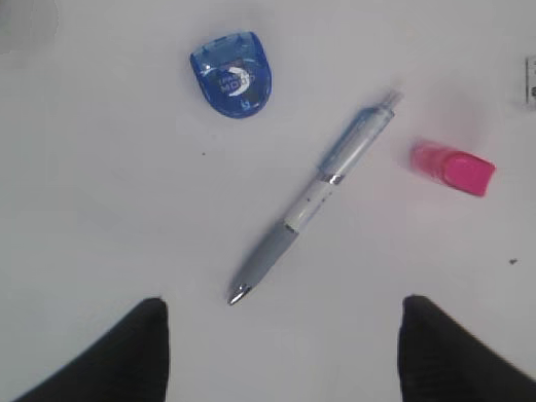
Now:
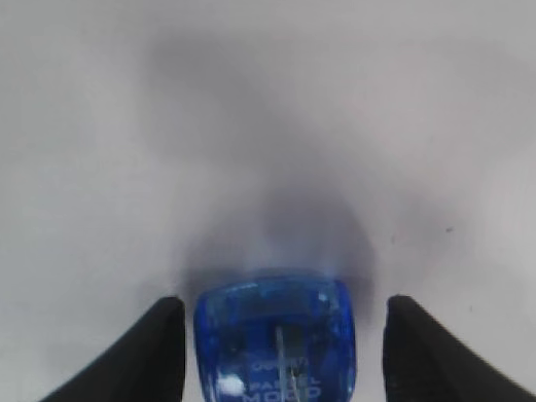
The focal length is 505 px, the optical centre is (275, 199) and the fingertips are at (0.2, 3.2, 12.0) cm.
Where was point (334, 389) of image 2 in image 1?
[261, 78]
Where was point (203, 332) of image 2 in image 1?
[196, 67]
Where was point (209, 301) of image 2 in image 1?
[195, 54]
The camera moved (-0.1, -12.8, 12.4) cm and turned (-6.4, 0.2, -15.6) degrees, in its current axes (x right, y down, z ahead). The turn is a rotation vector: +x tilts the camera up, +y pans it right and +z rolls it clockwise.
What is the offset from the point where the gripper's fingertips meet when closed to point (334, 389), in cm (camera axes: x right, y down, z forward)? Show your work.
Same point in image 1: (261, 78)
Lens distortion: small
Without the rotation = (261, 78) rotated by (6.4, -0.2, 15.6) degrees = (301, 18)
Shift in y = 18 − 389 = -371 px
Pixels from centre = 18 − 199 = -181 px
Depth = (focal length × move down − pixels from centre × move ahead) / shift = (505 × (-12.8) − (-181) × 12.4) / (-371) = (-6464 − (-2244.4)) / (-371) = -4219.6 / (-371) = 11.4 cm
Right of the camera = (x − centre x) × depth / focal length = (334 − 275) × 11.4 / 505 = 1.3 cm
Down from the camera = (y − centre y) × depth / focal length = (389 − 199) × 11.4 / 505 = 4.3 cm
Offset = (right, down, depth) − fingertips = (1.3, 4.3, 11.4) − (0.2, 3.2, 12.0) = (1.1, 1.1, -0.6) cm
Is that point where the fingertips would close? yes
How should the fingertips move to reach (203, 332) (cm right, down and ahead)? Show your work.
Same point in image 1: (196, 67)
Lens distortion: small
Without the rotation = (196, 67) rotated by (6.4, -0.2, 15.6) degrees = (239, -12)
Shift in y = -12 − 332 = -344 px
Pixels from centre = -12 − 199 = -211 px
Depth = (focal length × move down − pixels from centre × move ahead) / shift = (505 × (-12.8) − (-211) × 12.4) / (-344) = (-6464 − (-2616.4)) / (-344) = -3847.6 / (-344) = 11.2 cm
Right of the camera = (x − centre x) × depth / focal length = (203 − 275) × 11.2 / 505 = -1.6 cm
Down from the camera = (y − centre y) × depth / focal length = (332 − 199) × 11.2 / 505 = 2.9 cm
Offset = (right, down, depth) − fingertips = (-1.6, 2.9, 11.2) − (0.2, 3.2, 12.0) = (-1.8, -0.3, -0.8) cm
Is that point where the fingertips would close? yes
